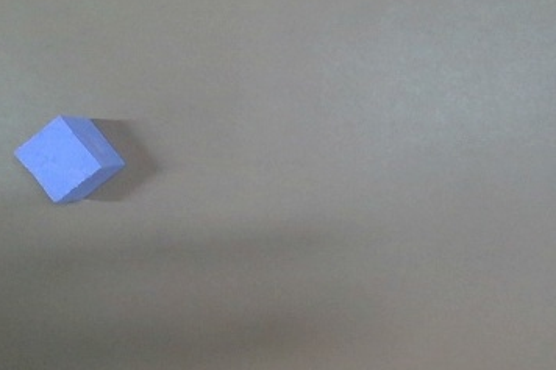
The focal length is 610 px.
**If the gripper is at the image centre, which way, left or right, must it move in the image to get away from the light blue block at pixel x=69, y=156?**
Right

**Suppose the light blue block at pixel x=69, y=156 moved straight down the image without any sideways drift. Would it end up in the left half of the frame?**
Yes

